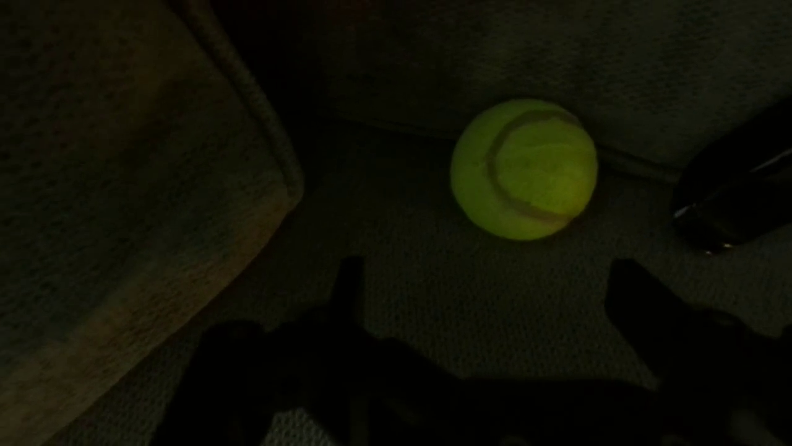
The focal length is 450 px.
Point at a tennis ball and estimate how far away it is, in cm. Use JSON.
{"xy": [523, 161], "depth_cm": 18.1}
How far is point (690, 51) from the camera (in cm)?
17.1
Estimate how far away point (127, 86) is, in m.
0.115
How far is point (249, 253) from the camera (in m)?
0.197
